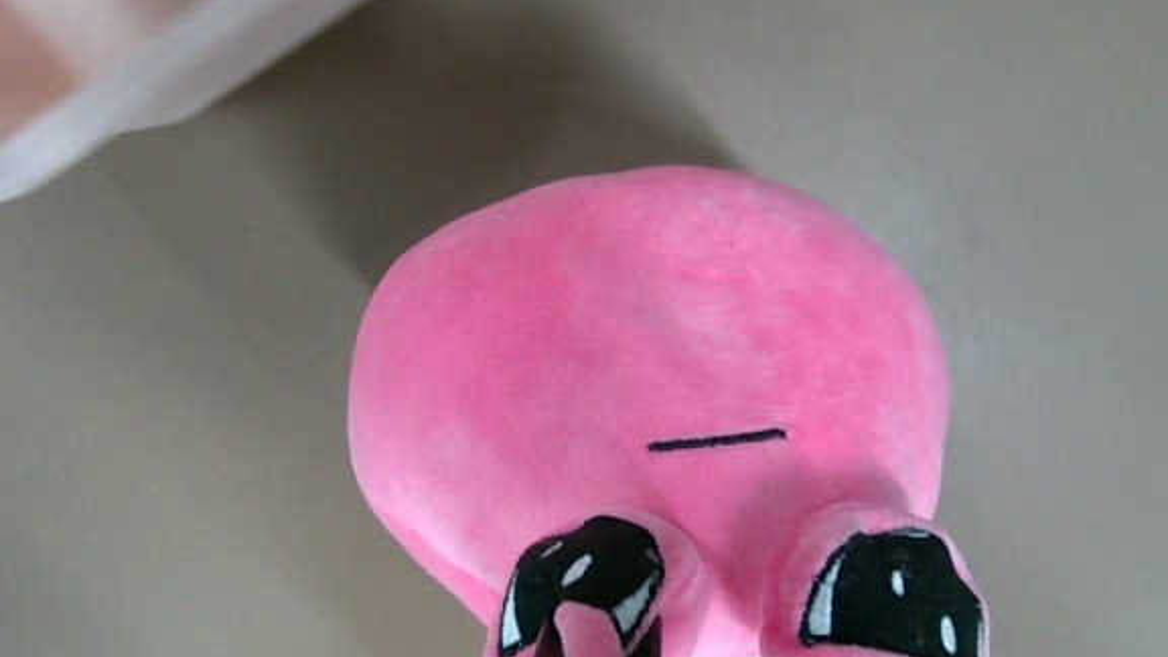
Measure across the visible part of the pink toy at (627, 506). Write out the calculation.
True size ≈ 15.8 cm
Edge pixels: (403, 546), (939, 453)
Size in pixels = √((939 − 403)² + (546 − 453)²) = 544 px
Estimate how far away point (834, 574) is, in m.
0.162
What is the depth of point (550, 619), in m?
0.145
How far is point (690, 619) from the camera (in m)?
0.156
